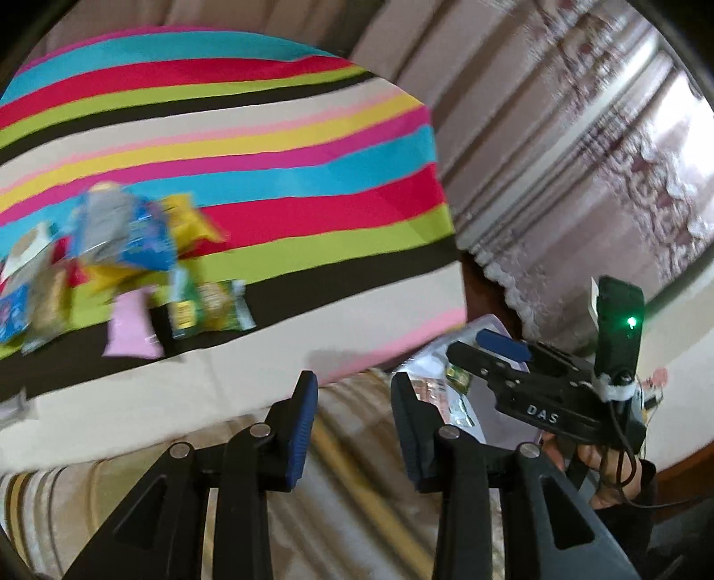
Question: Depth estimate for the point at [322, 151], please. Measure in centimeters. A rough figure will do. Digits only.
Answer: 38

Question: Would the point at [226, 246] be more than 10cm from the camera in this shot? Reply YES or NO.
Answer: YES.

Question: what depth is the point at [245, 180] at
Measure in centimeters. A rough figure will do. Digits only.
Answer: 30

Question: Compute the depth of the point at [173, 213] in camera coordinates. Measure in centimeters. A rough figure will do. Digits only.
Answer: 18

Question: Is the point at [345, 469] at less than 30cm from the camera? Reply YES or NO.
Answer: YES.

